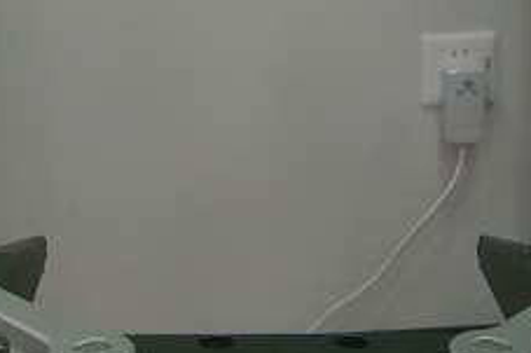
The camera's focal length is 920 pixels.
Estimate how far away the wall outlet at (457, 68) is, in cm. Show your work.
Real span ≈ 7.5 cm
Edge pixels: (424, 68), (492, 68)
Apparent span = 492 − 424 = 68 px
Depth = focal length × real span ÷ apparent span = 920 × 7.5 ÷ 68 = 101.5 cm
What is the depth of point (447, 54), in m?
1.040
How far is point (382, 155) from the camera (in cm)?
107.8
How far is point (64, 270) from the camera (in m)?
1.106
